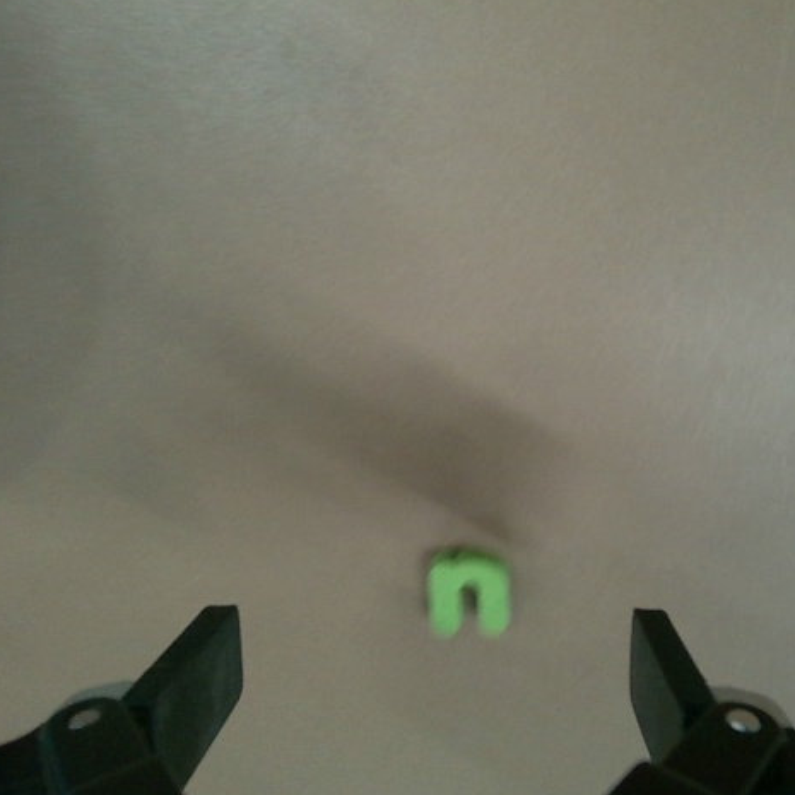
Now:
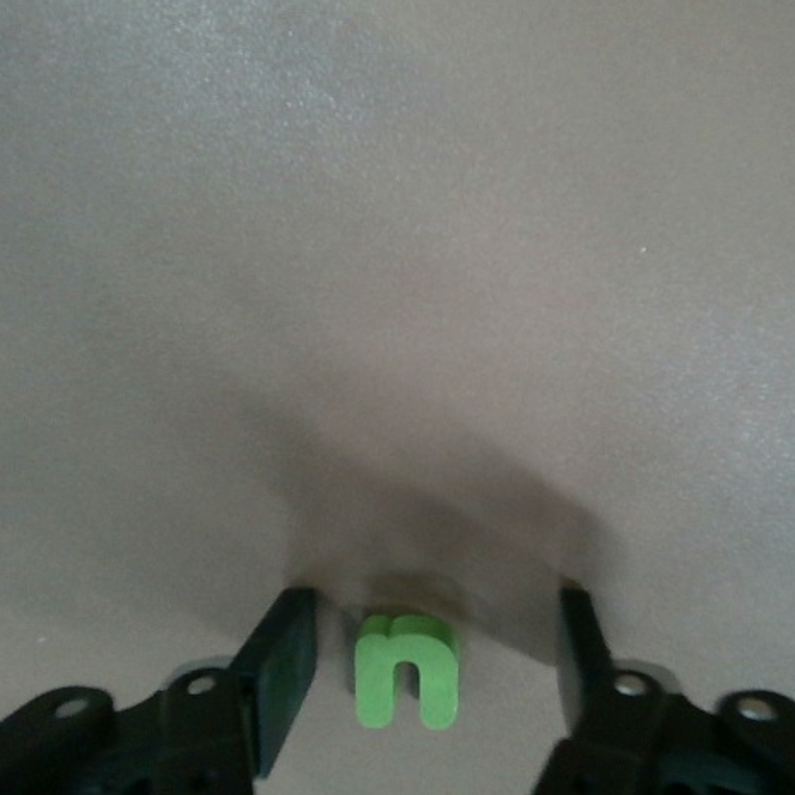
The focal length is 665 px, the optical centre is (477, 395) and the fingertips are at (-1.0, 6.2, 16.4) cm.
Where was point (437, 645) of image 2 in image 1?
[491, 571]
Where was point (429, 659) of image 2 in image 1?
[486, 582]
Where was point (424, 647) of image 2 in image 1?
[481, 573]
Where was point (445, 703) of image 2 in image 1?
[498, 615]
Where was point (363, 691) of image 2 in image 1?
[437, 610]
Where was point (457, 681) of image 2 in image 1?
[506, 597]
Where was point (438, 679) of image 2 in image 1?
[493, 597]
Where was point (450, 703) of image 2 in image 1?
[502, 615]
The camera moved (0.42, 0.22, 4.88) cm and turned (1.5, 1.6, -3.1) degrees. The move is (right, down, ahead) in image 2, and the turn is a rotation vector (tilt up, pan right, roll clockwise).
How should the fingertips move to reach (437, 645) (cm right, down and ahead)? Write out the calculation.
Match in image 1: (491, 571)
Lens distortion: small
Without the rotation = (491, 571) rotated by (-1.5, -1.6, 3.1) degrees = (462, 590)
Shift in y = 590 - 645 = -55 px
Pixels from centre = 590 - 395 = 195 px
Depth = (focal length · move down - pixels from centre · move ahead) / shift = (665 · 0.22 - 195 · 4.88) / (-55) = (146.3 - 951.6) / (-55) = -805.3 / (-55) = 14.6 cm
Right of the camera = (x - centre x) · depth / focal length = (437 - 477) · 14.6 / 665 = -0.9 cm
Down from the camera = (y - centre y) · depth / focal length = (645 - 395) · 14.6 / 665 = 5.5 cm
Offset = (right, down, depth) - fingertips = (-0.9, 5.5, 14.6) - (-1.0, 6.2, 16.4) = (0.1, -0.7, -1.8) cm
Would closing now pinch that exact spot? yes
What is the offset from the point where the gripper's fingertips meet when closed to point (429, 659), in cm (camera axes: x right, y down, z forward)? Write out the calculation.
Match in image 1: (486, 582)
Lens distortion: small
Without the rotation = (486, 582) rotated by (-1.5, -1.6, 3.1) degrees = (457, 601)
Shift in y = 601 - 659 = -58 px
Pixels from centre = 601 - 395 = 206 px
Depth = (focal length · move down - pixels from centre · move ahead) / shift = (665 · 0.22 - 206 · 4.88) / (-58) = (146.3 - 1005.28) / (-58) = -858.98 / (-58) = 14.8 cm
Right of the camera = (x - centre x) · depth / focal length = (429 - 477) · 14.8 / 665 = -1.1 cm
Down from the camera = (y - centre y) · depth / focal length = (659 - 395) · 14.8 / 665 = 5.9 cm
Offset = (right, down, depth) - fingertips = (-1.1, 5.9, 14.8) - (-1.0, 6.2, 16.4) = (-0.1, -0.3, -1.6) cm
Would closing now pinch that exact spot? yes
